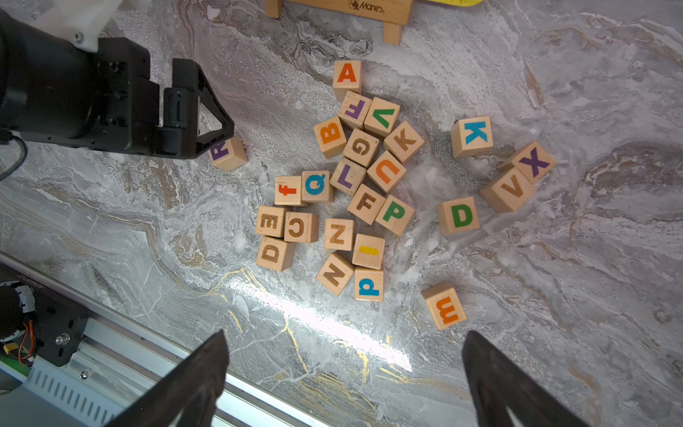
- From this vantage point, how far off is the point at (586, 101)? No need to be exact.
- 253 mm
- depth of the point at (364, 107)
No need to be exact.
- 255 mm
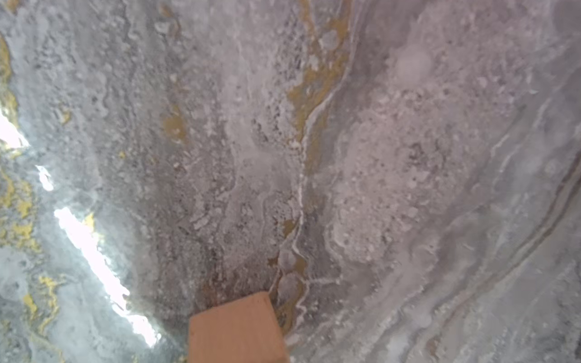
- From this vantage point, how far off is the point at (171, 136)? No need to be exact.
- 87 mm
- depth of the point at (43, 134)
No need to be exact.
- 77 mm
